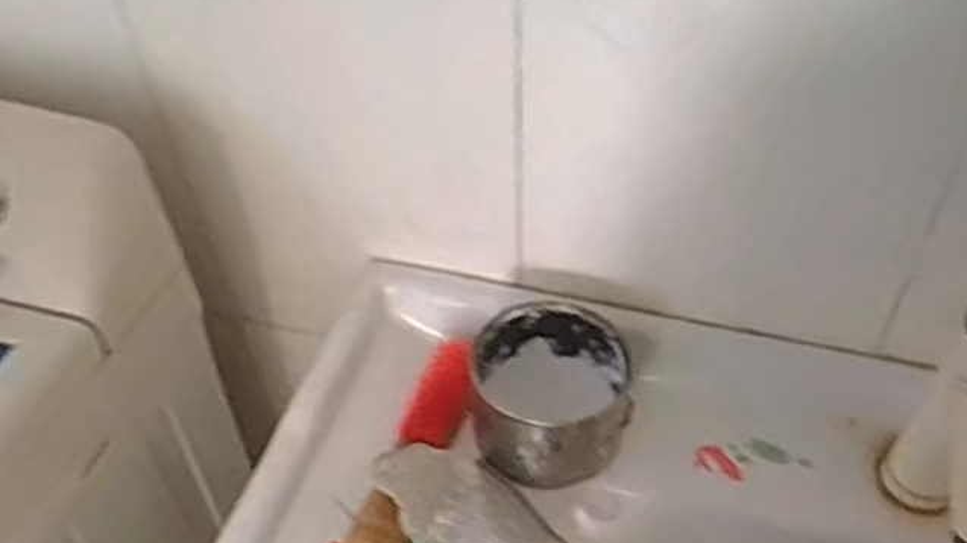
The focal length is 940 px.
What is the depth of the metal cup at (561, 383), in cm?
61.9
